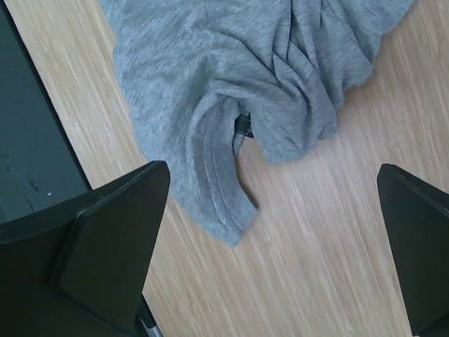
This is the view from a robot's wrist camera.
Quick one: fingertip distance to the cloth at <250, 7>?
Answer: Something like 5.5 inches.
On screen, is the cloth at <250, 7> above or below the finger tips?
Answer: In the photo, the cloth at <250, 7> is above the finger tips.
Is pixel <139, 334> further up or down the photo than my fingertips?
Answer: Pixel <139, 334> is further down in the photo.
